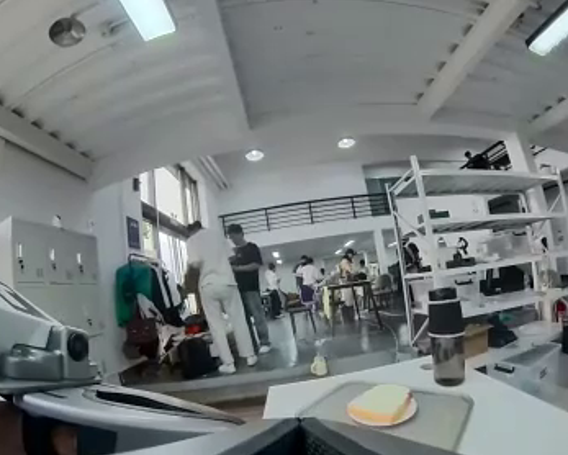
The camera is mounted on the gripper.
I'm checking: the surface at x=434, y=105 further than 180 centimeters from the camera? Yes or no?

yes

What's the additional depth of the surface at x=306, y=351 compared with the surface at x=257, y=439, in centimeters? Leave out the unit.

261

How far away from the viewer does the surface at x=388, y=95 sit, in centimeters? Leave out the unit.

252

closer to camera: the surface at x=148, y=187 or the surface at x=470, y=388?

surface at x=470, y=388

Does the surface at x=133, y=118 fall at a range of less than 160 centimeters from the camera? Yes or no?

no

